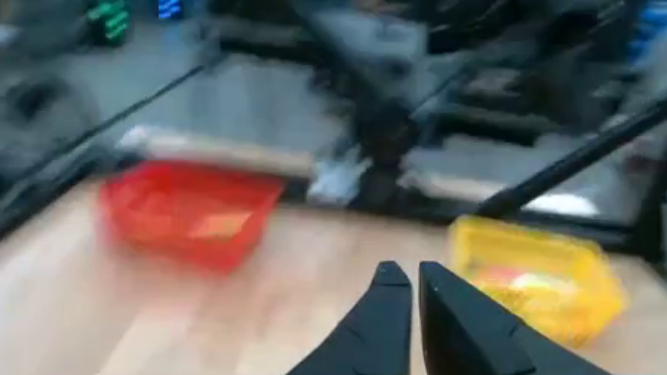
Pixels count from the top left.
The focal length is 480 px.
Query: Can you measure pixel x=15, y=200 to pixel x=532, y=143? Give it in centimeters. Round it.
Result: ~83 cm
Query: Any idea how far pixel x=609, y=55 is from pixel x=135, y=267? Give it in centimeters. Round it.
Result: ~48 cm
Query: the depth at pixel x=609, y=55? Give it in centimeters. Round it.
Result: ~42 cm
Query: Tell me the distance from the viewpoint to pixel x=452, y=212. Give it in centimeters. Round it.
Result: ~61 cm
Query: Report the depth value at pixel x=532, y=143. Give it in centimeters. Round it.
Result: ~91 cm
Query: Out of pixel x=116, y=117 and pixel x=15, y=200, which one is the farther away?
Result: pixel x=116, y=117
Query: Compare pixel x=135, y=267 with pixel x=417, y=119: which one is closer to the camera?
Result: pixel x=135, y=267
